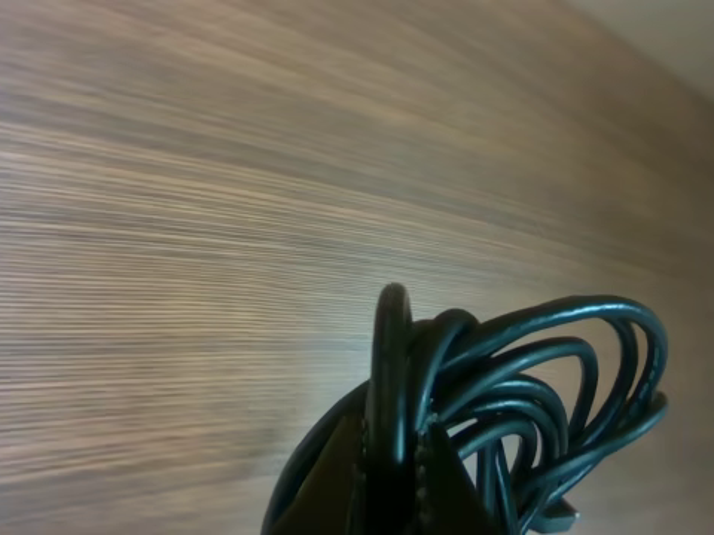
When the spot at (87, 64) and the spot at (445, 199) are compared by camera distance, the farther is the spot at (445, 199).
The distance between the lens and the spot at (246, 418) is 26.2cm.
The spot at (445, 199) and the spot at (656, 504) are 40.4cm apart.
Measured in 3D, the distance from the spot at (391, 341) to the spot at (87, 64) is 22.2cm.
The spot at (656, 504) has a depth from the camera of 47.4cm.
